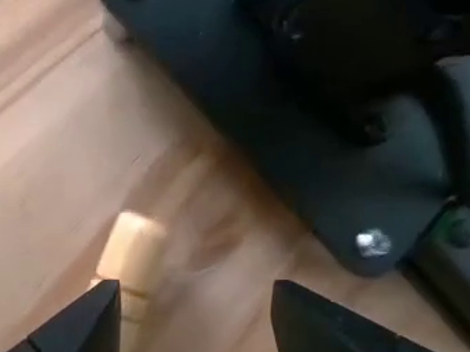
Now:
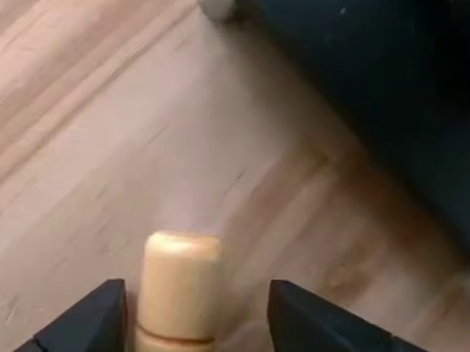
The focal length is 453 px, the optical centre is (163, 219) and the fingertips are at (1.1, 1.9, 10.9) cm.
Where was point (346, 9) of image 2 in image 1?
[203, 32]
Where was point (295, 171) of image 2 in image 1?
[180, 156]
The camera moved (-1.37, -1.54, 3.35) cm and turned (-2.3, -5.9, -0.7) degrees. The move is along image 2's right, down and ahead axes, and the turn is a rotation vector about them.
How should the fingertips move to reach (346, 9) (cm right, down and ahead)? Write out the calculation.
Same point in image 1: (203, 32)
Lens distortion: small
Corrected for the turn = (203, 32) rotated by (2.3, 5.9, 0.7) degrees = (254, 8)
Disparity in x = 254 - 346 = -92 px
Pixels from centre = 254 - 163 = 91 px
Depth = (focal length · move right - pixels from centre · move ahead) / disparity = (453 · (-1.37) - 91 · 3.35) / (-92) = (-620.61 - 304.85) / (-92) = -925.46 / (-92) = 10.1 cm
Right of the camera = (x - centre x) · depth / focal length = (346 - 163) · 10.1 / 453 = 4.1 cm
Down from the camera = (y - centre y) · depth / focal length = (9 - 219) · 10.1 / 453 = -4.7 cm
From the fingertips = (right, down, depth) - fingertips = (4.1, -4.7, 10.1) - (1.1, 1.9, 10.9) = (3.0, -6.6, -0.8) cm
Between the fingers? no
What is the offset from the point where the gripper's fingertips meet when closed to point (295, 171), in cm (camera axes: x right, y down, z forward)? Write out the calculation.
Same point in image 1: (180, 156)
Lens distortion: small
Corrected for the turn = (180, 156) rotated by (2.3, 5.9, 0.7) degrees = (228, 137)
Disparity in x = 228 - 295 = -67 px
Pixels from centre = 228 - 163 = 65 px
Depth = (focal length · move right - pixels from centre · move ahead) / disparity = (453 · (-1.37) - 65 · 3.35) / (-67) = (-620.61 - 217.75) / (-67) = -838.36 / (-67) = 12.5 cm
Right of the camera = (x - centre x) · depth / focal length = (295 - 163) · 12.5 / 453 = 3.6 cm
Down from the camera = (y - centre y) · depth / focal length = (171 - 219) · 12.5 / 453 = -1.3 cm
From the fingertips = (right, down, depth) - fingertips = (3.6, -1.3, 12.5) - (1.1, 1.9, 10.9) = (2.5, -3.2, 1.6) cm
Between the fingers? no
